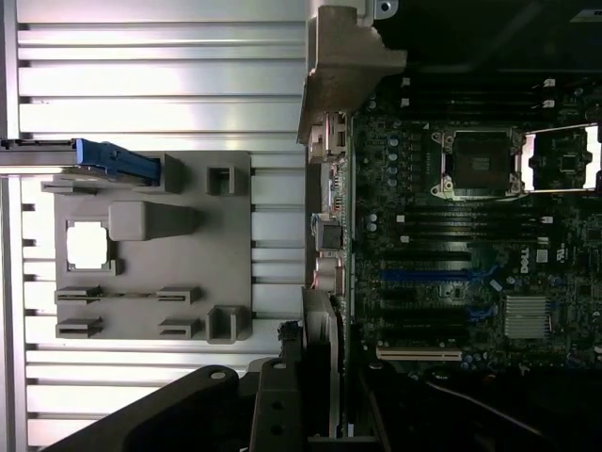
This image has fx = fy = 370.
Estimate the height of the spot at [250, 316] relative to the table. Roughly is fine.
0.00 m
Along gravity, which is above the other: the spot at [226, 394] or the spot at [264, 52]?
The spot at [226, 394]
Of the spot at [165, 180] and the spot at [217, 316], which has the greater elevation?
The spot at [165, 180]
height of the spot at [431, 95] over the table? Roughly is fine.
0.02 m
